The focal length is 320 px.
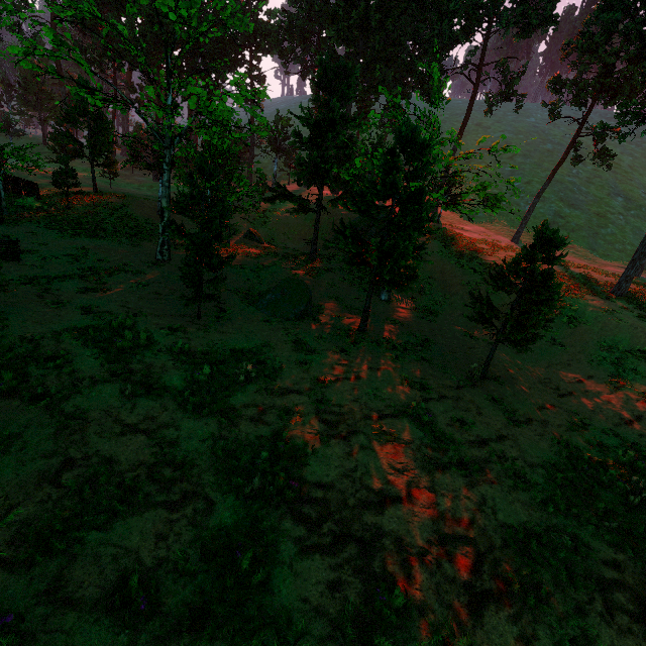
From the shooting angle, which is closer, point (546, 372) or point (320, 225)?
point (546, 372)

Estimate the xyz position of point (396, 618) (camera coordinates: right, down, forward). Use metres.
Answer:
(1.10, 4.44, 4.86)

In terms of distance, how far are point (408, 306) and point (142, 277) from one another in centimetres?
1533

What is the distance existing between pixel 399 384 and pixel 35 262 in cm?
1772

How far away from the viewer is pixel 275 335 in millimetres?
13477

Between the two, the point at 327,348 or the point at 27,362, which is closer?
the point at 27,362

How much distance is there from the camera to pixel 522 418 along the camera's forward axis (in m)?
11.1

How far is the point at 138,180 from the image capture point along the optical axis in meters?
46.9

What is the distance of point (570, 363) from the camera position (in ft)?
52.0

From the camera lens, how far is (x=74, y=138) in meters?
27.1

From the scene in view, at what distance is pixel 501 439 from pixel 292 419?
633 cm

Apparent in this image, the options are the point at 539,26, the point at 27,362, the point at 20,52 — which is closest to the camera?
the point at 27,362

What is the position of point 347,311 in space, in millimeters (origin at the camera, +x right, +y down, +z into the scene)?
(1357, -637, 17719)

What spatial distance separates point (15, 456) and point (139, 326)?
6.19 metres

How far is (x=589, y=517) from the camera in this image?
24.8 ft

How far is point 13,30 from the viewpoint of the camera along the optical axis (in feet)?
136

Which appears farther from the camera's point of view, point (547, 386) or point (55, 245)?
point (55, 245)

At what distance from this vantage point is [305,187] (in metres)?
47.6

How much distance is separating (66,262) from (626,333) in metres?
28.6

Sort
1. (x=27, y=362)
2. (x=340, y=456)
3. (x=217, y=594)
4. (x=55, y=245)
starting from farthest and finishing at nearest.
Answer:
(x=55, y=245) → (x=27, y=362) → (x=340, y=456) → (x=217, y=594)

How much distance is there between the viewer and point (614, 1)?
24.6m

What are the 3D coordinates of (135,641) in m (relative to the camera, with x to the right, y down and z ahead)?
(-2.47, 4.20, 4.26)

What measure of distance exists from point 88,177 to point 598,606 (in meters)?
57.3
